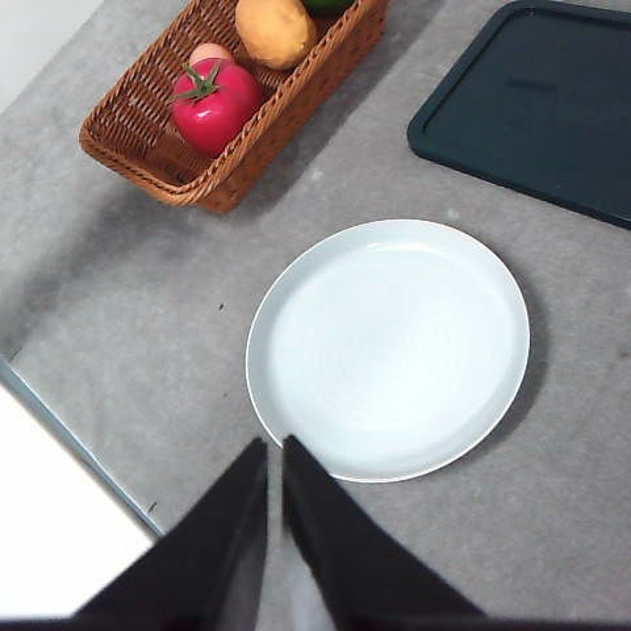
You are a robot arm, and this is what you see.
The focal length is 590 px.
After giving the photo a quarter turn to the left, is the gripper above or below the tomato located at (x=216, y=92)? above
If the robot was trying to centre the black tray located at (x=558, y=108), did its aim overshoot to the left? yes
